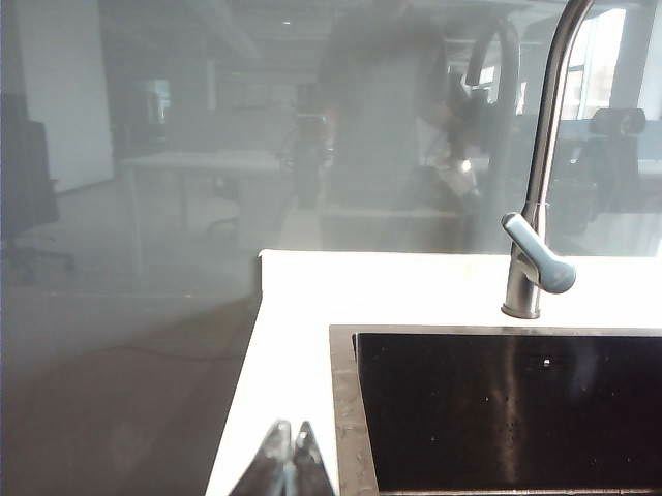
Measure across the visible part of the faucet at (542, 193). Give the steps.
True span ≈ 32.0 cm
Endpoints: (534, 318), (552, 42)
Apparent span = √((552 - 534)² + (318 - 42)²) = 277 px
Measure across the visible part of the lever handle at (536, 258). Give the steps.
True span ≈ 10.2 cm
Endpoints: (501, 224), (569, 289)
Apparent span = √((569 - 501)² + (289 - 224)²) = 94 px
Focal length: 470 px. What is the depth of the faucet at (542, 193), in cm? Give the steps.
Distance = focal length × true span / apparent span = 470 × 32.0 / 277 = 54.3 cm
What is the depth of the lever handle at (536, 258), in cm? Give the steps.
Distance = focal length × true span / apparent span = 470 × 10.2 / 94 = 51.0 cm
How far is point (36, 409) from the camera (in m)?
0.69
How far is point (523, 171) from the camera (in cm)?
63.9
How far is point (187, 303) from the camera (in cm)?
66.1
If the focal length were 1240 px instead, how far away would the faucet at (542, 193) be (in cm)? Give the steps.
Distance = focal length × true span / apparent span = 1240 × 32.0 / 277 = 143.2 cm
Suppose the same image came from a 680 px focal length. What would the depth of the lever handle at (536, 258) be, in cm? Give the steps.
Distance = focal length × true span / apparent span = 680 × 10.2 / 94 = 73.8 cm
